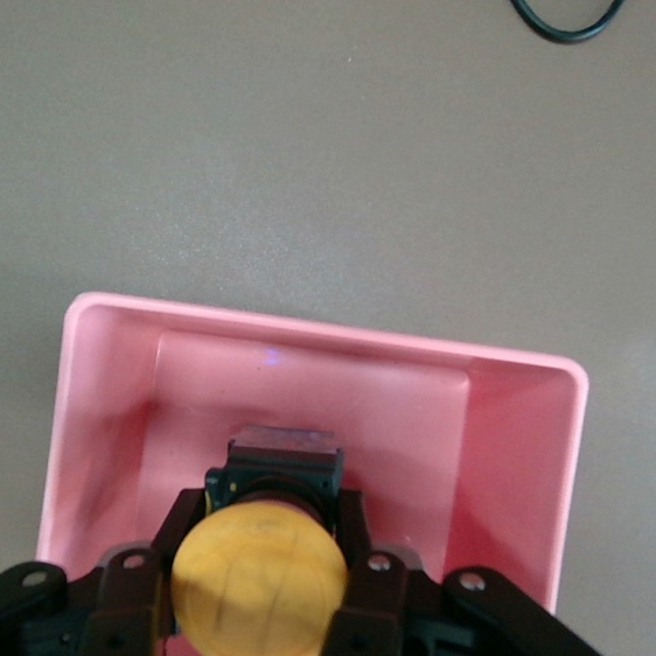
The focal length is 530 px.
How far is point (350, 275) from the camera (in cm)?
21.5
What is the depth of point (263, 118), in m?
0.213
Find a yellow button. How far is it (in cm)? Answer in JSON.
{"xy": [257, 573], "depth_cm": 10.9}
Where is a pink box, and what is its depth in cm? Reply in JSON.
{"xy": [458, 433], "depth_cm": 21.5}
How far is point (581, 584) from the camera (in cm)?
22.0
